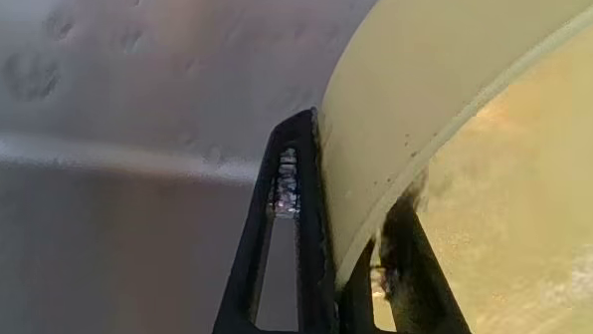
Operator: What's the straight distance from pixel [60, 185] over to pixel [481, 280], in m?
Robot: 0.238 m
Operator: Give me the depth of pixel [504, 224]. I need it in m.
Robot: 0.166 m
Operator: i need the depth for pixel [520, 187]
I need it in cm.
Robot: 16.4 cm
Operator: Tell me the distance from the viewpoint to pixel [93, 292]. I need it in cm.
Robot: 29.8 cm
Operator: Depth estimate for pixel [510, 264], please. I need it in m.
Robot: 0.168 m
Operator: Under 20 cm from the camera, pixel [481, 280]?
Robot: Yep
